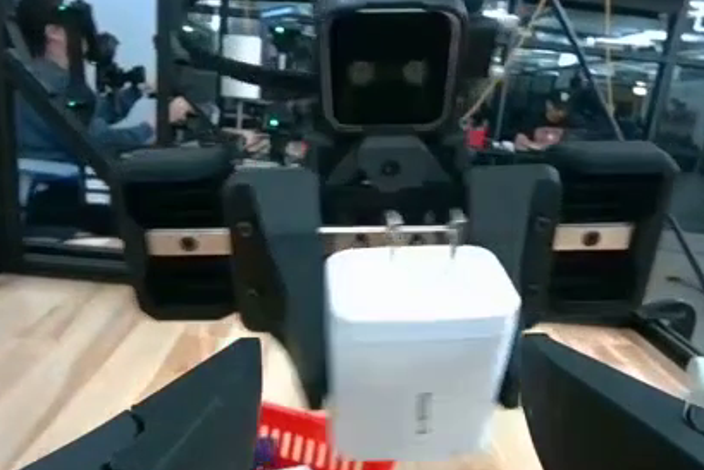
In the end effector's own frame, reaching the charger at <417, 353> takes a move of 0.3cm right, 0.0cm up and 0.5cm forward.
